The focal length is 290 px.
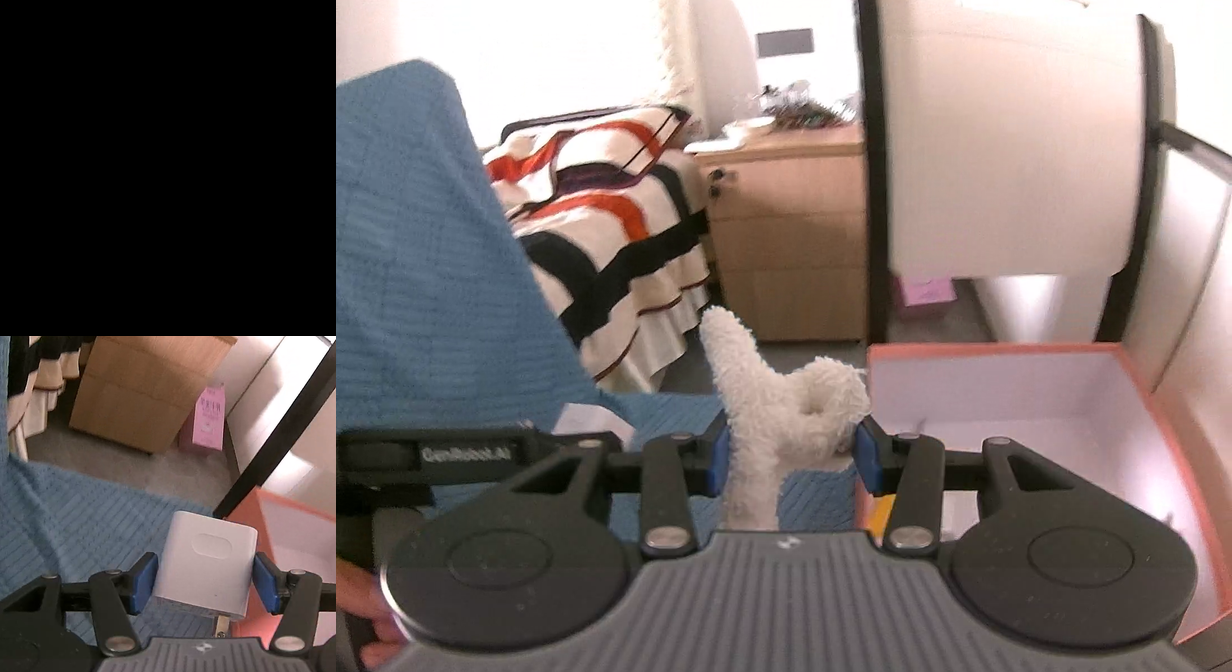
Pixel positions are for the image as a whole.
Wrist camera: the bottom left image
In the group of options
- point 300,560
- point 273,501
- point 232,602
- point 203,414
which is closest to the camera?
point 232,602

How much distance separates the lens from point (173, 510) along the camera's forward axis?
1.618 feet

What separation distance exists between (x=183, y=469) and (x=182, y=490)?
0.122 metres

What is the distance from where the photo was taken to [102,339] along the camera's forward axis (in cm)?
78.7

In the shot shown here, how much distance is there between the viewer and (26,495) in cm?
39.6

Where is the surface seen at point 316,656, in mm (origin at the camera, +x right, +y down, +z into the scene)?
(33, 36, 53)

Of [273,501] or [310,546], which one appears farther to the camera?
[310,546]

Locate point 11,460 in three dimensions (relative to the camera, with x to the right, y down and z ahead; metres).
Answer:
(-0.255, -0.066, 0.416)

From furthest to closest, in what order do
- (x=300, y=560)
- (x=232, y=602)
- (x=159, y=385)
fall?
1. (x=159, y=385)
2. (x=300, y=560)
3. (x=232, y=602)

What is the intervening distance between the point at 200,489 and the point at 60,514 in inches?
34.96

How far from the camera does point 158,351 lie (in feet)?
2.719

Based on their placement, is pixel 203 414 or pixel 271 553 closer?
pixel 271 553

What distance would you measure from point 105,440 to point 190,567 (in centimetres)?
107.1

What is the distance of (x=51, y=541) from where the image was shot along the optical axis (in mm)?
373

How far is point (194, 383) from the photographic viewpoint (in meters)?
0.926

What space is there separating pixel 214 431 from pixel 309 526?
2.850ft

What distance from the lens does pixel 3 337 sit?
256mm

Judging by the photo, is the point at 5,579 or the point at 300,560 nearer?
the point at 5,579

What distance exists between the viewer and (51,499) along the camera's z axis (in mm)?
414

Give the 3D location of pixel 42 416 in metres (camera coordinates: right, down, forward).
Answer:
(-0.347, -0.232, 0.708)

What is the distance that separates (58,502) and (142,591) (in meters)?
0.340

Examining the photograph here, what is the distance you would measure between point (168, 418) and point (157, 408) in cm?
6.1

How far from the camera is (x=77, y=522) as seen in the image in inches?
16.14
